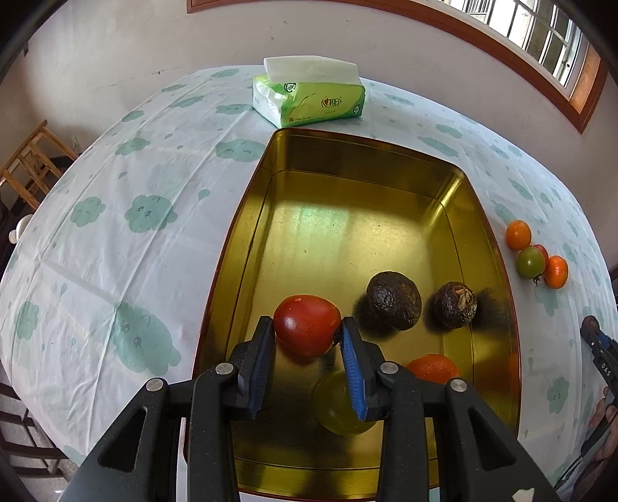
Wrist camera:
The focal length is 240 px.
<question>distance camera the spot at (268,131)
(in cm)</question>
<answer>25.4 cm</answer>
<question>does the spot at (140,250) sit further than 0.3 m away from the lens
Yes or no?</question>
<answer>no</answer>
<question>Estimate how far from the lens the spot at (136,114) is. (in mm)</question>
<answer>300 mm</answer>
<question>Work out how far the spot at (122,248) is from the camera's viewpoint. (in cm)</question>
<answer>16.0 cm</answer>
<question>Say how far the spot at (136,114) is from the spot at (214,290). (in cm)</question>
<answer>46.0 cm</answer>
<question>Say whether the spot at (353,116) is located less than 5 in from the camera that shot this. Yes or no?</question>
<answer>no</answer>
